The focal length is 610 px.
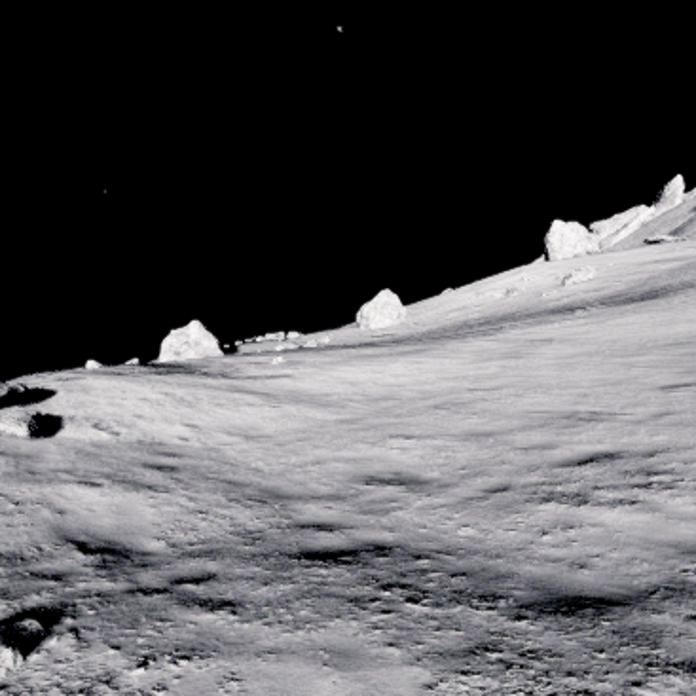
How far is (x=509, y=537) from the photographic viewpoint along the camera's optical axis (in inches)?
266

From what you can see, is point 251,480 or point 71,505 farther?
point 251,480

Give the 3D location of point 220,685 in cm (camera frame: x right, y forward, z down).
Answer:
(-83, 391, 209)

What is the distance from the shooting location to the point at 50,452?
10044mm

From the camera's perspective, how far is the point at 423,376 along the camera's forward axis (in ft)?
55.0

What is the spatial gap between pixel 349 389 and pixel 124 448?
6.66 meters

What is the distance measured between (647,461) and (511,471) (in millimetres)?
1633

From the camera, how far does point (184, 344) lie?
103ft

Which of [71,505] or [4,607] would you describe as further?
[71,505]

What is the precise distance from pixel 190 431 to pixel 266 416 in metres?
1.82

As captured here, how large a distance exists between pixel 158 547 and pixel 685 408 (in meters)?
8.72

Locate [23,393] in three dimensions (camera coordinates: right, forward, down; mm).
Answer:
(-7586, 13281, 1081)

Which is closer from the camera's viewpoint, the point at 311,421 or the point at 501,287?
the point at 311,421

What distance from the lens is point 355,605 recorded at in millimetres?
5081

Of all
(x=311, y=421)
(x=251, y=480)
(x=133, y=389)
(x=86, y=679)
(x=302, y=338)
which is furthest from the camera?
(x=302, y=338)

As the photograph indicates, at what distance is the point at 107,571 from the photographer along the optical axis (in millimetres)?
5853

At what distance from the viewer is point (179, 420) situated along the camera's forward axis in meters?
12.8

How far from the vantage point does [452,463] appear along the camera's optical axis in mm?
9625

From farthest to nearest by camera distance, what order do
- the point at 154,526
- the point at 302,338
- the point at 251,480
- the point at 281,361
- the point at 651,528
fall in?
the point at 302,338 → the point at 281,361 → the point at 251,480 → the point at 154,526 → the point at 651,528

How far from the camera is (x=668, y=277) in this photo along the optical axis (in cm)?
3379

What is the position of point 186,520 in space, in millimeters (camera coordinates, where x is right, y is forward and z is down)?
(-1985, 7302, 2062)

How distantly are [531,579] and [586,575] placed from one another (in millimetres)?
475

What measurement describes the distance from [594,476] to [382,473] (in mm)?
2781
